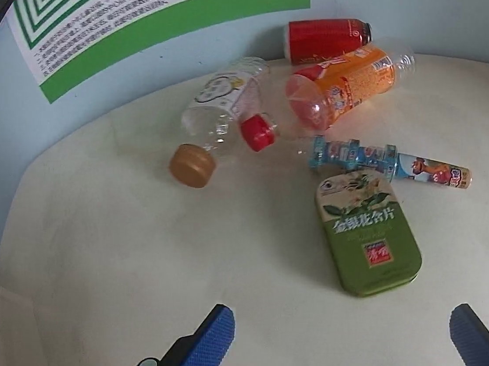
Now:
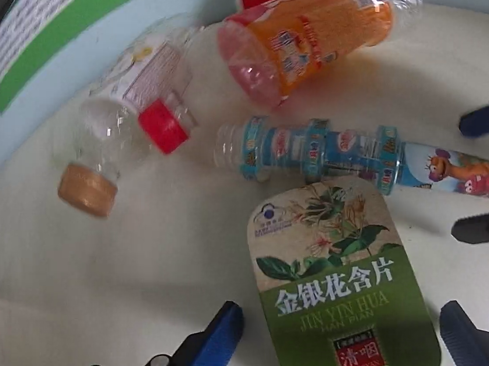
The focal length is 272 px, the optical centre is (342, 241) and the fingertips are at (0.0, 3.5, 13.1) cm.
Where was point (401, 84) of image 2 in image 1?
[398, 120]
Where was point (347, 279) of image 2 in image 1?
[370, 217]
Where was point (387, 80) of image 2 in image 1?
[388, 117]
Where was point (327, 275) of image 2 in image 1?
[361, 214]
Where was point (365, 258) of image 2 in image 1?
[379, 207]
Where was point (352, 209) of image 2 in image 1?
[372, 185]
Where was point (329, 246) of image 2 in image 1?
[361, 201]
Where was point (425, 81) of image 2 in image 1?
[413, 117]
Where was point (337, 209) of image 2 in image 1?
[364, 184]
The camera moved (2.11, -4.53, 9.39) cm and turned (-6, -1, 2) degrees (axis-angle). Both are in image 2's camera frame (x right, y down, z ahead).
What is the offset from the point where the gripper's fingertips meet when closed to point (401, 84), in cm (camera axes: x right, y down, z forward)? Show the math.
In image 1: (398, 120)
Lens distortion: too large to triangulate
Depth ≈ 18.6 cm
Right of the camera ≈ 4.6 cm
Down from the camera ≈ -12.5 cm
From the fingertips = (right, down, depth) - fingertips = (4.6, -12.5, 18.6) - (0.0, 3.5, 13.1) = (4.6, -16.0, 5.5) cm
If I closed now, would that point be between the fingertips? no
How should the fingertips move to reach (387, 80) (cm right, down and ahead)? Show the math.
In image 1: (388, 117)
Lens distortion: too large to triangulate
Depth ≈ 18.7 cm
Right of the camera ≈ 3.5 cm
Down from the camera ≈ -12.9 cm
From the fingertips = (right, down, depth) - fingertips = (3.5, -12.9, 18.7) - (0.0, 3.5, 13.1) = (3.5, -16.4, 5.6) cm
If I closed now, would that point be between the fingertips? no
